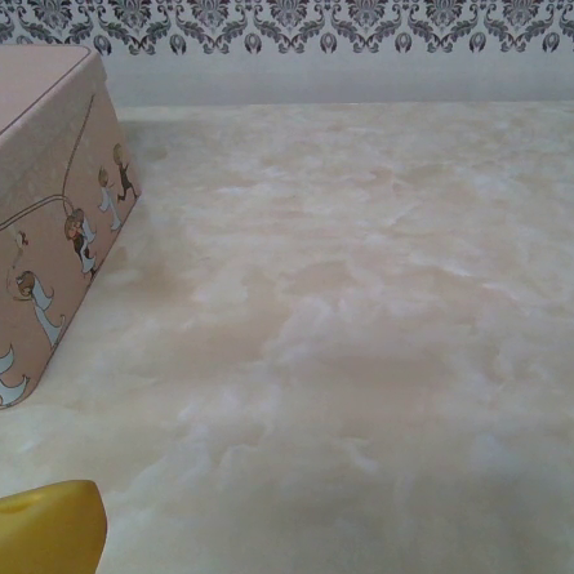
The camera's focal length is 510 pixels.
To get the lid @ column 8, row 93 onto the pink box @ column 39, row 183, is the required image direction down or up?
=> down
In the camera image, which side of the pink box @ column 39, row 183 is the gripper on: left or right?
=> right
To avoid a collision with the lid @ column 8, row 93, should the gripper sidestep left or right?
=> right
